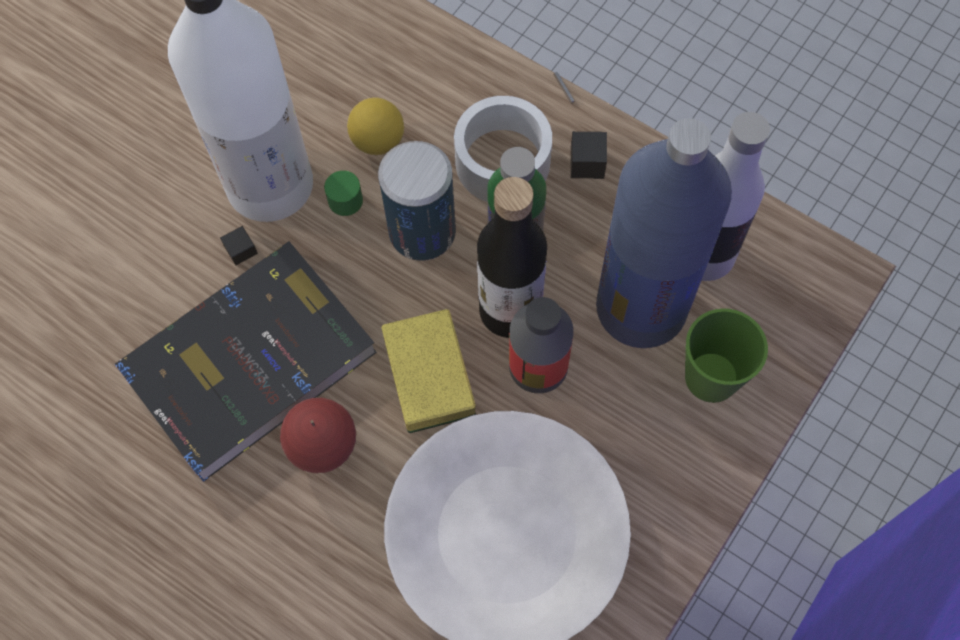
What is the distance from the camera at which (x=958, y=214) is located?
7.336 ft

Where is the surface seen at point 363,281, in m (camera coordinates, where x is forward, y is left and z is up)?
(1.177, 0.113, 0.037)

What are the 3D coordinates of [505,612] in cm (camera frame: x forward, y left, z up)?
(104.8, -2.2, -25.2)

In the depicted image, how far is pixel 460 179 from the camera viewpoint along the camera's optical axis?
1213 mm

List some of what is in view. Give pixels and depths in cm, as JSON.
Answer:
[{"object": "ball", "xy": [375, 126], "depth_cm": 118.2}, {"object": "plate", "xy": [507, 530], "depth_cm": 107.8}]

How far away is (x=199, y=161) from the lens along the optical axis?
1.229 metres

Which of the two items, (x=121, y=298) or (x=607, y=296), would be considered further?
(x=121, y=298)

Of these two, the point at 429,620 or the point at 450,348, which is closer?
the point at 429,620

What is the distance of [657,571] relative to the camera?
1.067 meters

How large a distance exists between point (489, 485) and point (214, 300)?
311 millimetres

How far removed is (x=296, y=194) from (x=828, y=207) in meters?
1.346

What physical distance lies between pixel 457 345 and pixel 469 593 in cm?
22.3

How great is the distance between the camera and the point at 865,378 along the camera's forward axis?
211.7 cm

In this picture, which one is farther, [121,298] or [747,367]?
[121,298]

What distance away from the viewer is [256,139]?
1064 mm

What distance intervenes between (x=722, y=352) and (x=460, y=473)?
26.9cm

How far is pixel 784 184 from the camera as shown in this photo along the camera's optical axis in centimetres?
226.4

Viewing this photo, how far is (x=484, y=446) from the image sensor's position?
1100 millimetres
